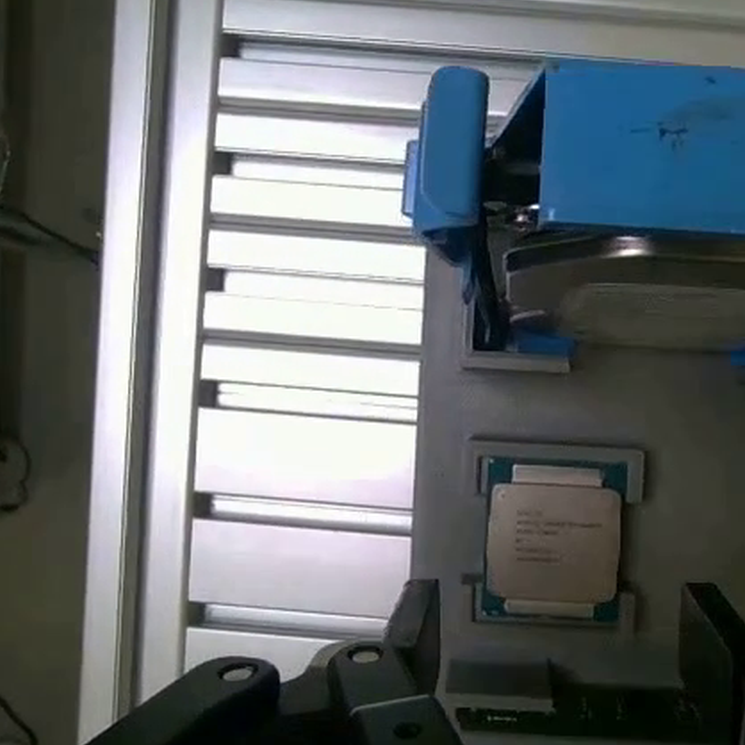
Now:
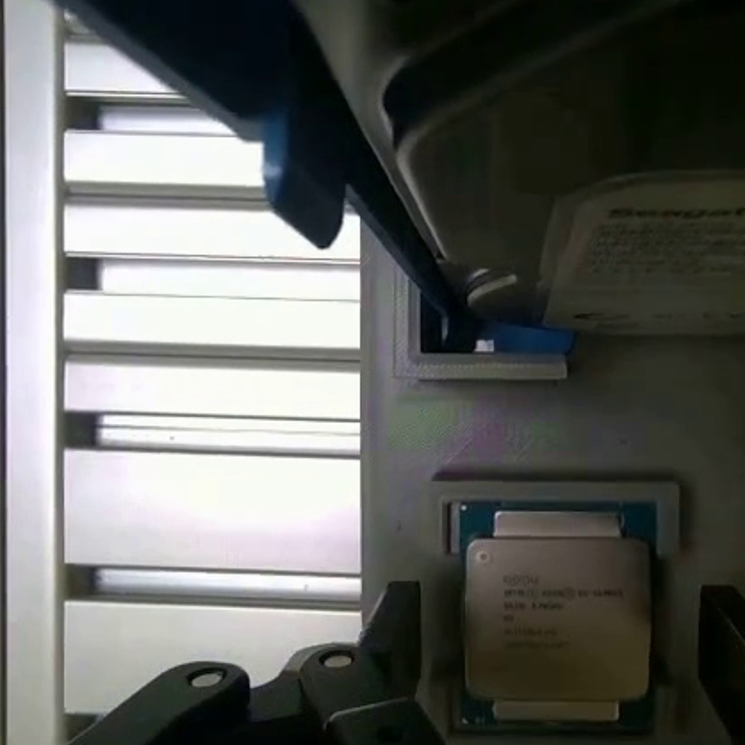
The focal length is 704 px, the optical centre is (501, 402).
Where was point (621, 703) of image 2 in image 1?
[595, 604]
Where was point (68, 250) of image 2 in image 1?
[210, 262]
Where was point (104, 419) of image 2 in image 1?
[229, 387]
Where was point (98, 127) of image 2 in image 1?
[232, 172]
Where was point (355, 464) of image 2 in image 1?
[412, 428]
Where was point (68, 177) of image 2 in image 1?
[213, 209]
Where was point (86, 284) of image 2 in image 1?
[217, 287]
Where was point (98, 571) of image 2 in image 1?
[218, 497]
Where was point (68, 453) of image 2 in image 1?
[201, 411]
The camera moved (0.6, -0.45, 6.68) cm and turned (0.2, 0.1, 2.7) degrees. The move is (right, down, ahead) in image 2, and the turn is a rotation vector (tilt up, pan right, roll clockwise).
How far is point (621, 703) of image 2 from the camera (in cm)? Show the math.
In image 1: (595, 604)
Lens distortion: small
Corrected for the turn = (595, 604) rotated by (-0.2, -0.1, -2.7) degrees = (603, 602)
Parallax in y = 602 - 703 = -101 px
Pixels from centre = 602 - 402 = 200 px
Depth = (focal length * move down - pixels from centre * move ahead) / parallax = (704 * (-0.45) - 200 * 6.68) / (-101) = (-316.8 - 1336) / (-101) = -1652.8 / (-101) = 16.4 cm
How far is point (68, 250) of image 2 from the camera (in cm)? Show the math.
In image 1: (210, 262)
Lens distortion: small
Corrected for the turn = (210, 262) rotated by (-0.2, -0.1, -2.7) degrees = (203, 278)
Parallax in x = 203 - 68 = 135 px
Pixels from centre = 203 - 501 = -298 px
Depth = (focal length * move right - pixels from centre * move ahead) / parallax = (704 * 0.6 - (-298) * 6.68) / 135 = (422.4 - (-1990.64)) / 135 = 2413.04 / 135 = 17.9 cm
